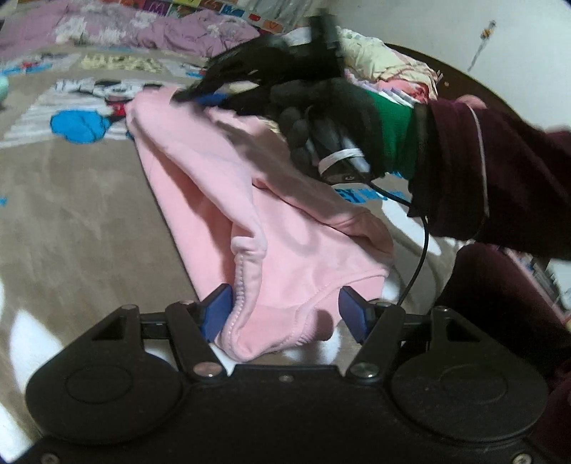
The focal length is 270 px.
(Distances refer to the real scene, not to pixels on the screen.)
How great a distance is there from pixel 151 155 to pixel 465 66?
1.59m

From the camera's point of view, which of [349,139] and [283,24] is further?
[283,24]

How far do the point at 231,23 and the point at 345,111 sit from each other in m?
1.59

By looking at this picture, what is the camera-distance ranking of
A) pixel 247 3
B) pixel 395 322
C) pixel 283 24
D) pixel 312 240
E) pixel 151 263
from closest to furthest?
pixel 395 322 → pixel 151 263 → pixel 312 240 → pixel 247 3 → pixel 283 24

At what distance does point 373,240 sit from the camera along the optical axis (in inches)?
10.41

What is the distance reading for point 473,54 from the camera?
0.95 metres

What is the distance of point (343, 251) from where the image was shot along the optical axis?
0.778ft

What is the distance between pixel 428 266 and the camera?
31.7 centimetres

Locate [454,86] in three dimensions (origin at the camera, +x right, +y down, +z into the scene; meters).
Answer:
(0.877, -0.757, 1.048)

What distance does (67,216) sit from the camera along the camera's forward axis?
0.438 feet

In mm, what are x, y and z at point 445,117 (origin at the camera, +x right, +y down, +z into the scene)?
(134, -96, 182)

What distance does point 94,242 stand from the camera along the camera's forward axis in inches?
5.20

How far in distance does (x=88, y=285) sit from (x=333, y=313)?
0.514 feet

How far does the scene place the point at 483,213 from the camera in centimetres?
18.2

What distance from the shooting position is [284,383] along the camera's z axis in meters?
0.06

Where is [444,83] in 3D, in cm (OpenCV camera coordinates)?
(83.4, -78.7, 108.2)

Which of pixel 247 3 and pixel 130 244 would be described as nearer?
pixel 130 244

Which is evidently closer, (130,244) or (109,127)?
(130,244)

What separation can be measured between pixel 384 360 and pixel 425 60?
5.483ft

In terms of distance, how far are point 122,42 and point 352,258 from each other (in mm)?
1380

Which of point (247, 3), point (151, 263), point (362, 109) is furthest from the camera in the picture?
point (247, 3)

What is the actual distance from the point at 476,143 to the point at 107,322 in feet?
0.85

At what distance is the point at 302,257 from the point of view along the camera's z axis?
0.21 m
